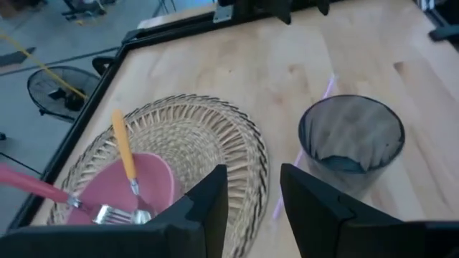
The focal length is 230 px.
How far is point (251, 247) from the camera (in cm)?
28.1
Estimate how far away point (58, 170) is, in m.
0.454
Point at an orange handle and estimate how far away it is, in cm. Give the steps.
Location: (117, 115)
Opposite edges: (115, 109), (131, 179)
Size in the image = sqrt((131 - 115)**2 + (179 - 109)**2) = 72 px
Actual size ~ 10.0 cm
Distance from the camera = focal length * actual size / size in the image = 230 * 10.0 / 72 = 31.9 cm
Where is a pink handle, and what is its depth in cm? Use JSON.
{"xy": [16, 179], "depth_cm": 26.3}
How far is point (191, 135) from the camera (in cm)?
41.3
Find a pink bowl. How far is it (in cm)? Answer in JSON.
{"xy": [107, 190], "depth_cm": 32.7}
